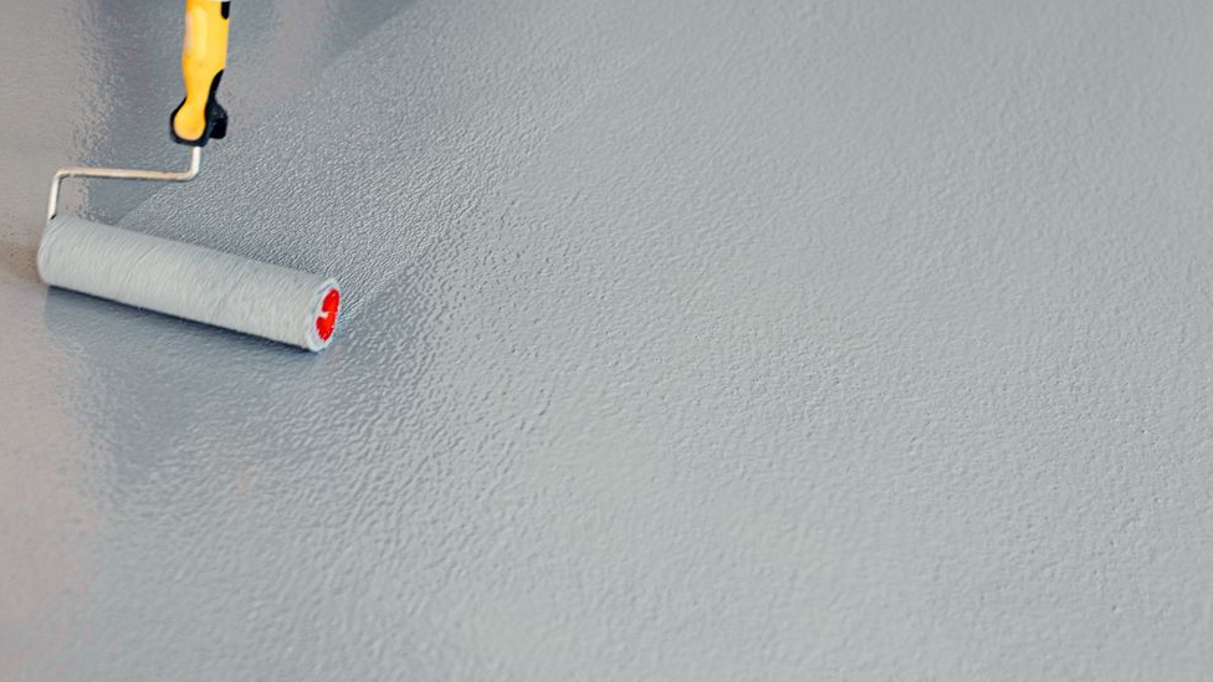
### Please compute the straight-line distance between the roller handle @ (205, 47) and the gray roller nap @ (188, 281). A rough figure will do. Tell me briefly.
Somewhere around 0.2 m.

